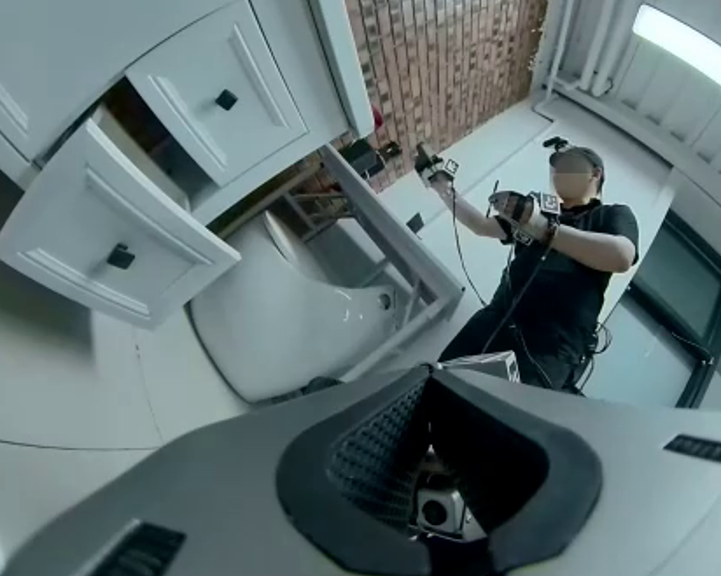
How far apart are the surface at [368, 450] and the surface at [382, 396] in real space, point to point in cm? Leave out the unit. 1.8
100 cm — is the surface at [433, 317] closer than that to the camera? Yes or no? Yes.
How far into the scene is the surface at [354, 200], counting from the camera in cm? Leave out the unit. 87.6
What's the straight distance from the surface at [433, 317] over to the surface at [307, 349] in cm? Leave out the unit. 36.3
